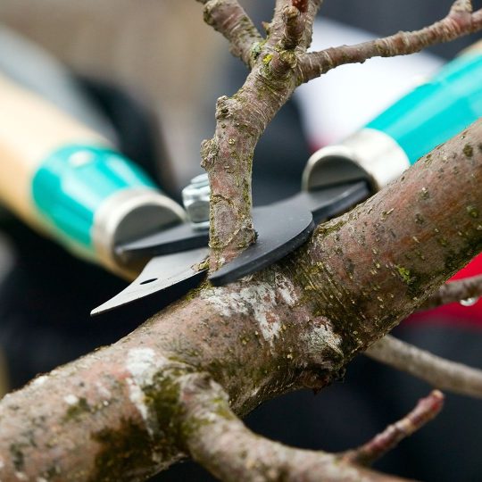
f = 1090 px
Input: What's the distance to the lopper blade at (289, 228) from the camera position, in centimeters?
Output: 41.0 cm, roughly.
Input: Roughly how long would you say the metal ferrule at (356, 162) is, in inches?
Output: My estimate is 1.9 in.
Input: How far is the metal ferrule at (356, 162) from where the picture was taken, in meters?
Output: Maybe 0.495 m.
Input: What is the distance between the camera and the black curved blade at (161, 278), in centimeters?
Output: Close to 43.3 cm.
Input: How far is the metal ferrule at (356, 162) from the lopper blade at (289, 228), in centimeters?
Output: About 9.7 cm apart.
